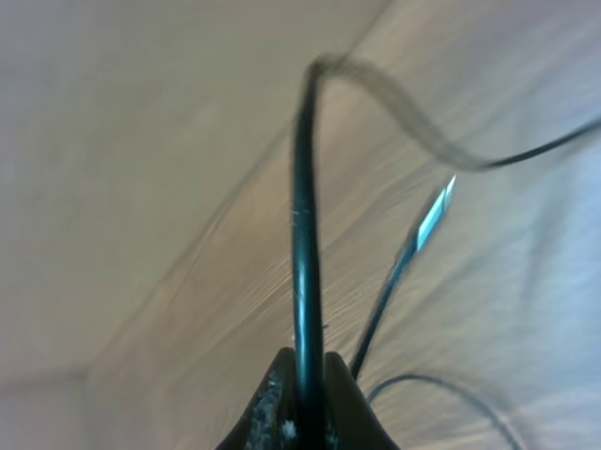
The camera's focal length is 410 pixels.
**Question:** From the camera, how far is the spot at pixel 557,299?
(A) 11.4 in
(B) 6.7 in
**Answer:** A

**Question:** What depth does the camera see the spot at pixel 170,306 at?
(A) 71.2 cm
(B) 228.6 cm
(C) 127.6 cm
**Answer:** A

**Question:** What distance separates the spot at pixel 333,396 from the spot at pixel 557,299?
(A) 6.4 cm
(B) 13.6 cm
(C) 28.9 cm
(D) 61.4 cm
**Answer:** C

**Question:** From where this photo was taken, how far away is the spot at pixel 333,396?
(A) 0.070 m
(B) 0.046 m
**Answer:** A

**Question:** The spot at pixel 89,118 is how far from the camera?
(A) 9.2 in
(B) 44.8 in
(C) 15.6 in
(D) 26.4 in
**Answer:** C

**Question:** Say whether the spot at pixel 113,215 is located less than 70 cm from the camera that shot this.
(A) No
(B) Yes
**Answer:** B

